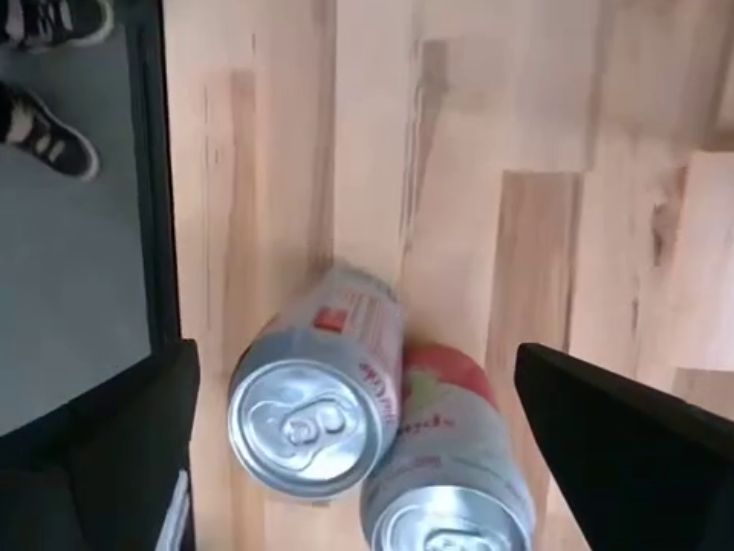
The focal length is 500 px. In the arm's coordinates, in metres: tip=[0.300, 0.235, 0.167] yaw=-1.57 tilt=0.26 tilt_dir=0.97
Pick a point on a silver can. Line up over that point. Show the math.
Silver can: at (318, 369)
Where the gripper would land: (410, 246)
Error right in the picture ≈ -0.024 m
Error up in the picture ≈ -0.027 m
Picture right, in the arm's axes = (cos(yaw), sin(yaw)) = (cos(-1.57), sin(-1.57)) = (0.001, -1.000)
Picture up, in the arm's axes = (-sin(yaw), cos(yaw)) = (1.000, 0.001)
Move = error right × picture right + error up × picture up = -0.024 × (0.001, -1.000) + (-0.027) × (1.000, 0.001) = (-0.027, 0.024) m
New position = tip + move = (0.300, 0.235) + (-0.027, 0.024) = (0.273, 0.259) m
Distance to move = √((-0.027)² + 0.024²) = 0.036 m
Already lined up (within 0.02 m)? 0.036 ≥ 0.02, so no
